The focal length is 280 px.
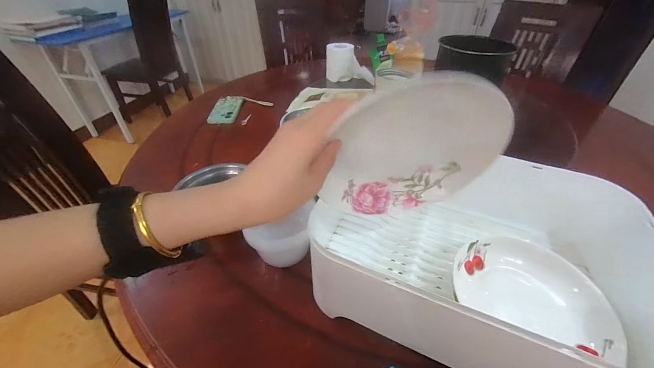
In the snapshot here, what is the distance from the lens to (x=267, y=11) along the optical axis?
1.30m

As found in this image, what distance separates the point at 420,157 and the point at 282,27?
4.252 ft

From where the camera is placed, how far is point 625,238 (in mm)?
357

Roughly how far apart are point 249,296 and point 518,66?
1435mm

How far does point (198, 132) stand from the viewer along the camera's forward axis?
0.77 m

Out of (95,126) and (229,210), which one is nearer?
(229,210)

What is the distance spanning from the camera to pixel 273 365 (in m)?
0.35

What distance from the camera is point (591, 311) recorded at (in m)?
0.33

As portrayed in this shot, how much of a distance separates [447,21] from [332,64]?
1.70 metres

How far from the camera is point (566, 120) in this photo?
1.07 meters

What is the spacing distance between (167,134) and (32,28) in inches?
73.49

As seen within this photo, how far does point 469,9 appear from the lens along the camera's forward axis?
207.8 cm

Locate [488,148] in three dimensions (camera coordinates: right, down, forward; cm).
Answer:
(16.6, -3.7, 28.9)

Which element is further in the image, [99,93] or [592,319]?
[99,93]

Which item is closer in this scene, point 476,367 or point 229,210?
point 229,210

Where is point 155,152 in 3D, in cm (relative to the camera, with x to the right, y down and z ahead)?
(-41.3, -7.6, 67.8)

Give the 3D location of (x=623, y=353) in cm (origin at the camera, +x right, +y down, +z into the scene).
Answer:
(31.5, 17.9, 29.9)

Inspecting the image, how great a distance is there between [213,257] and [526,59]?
144.7cm

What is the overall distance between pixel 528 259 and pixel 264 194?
14.73 inches

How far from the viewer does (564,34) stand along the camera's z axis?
1115 millimetres

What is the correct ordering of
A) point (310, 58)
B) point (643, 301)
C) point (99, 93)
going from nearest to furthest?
point (643, 301), point (310, 58), point (99, 93)

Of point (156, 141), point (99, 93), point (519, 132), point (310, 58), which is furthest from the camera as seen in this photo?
point (99, 93)

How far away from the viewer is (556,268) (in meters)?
0.37
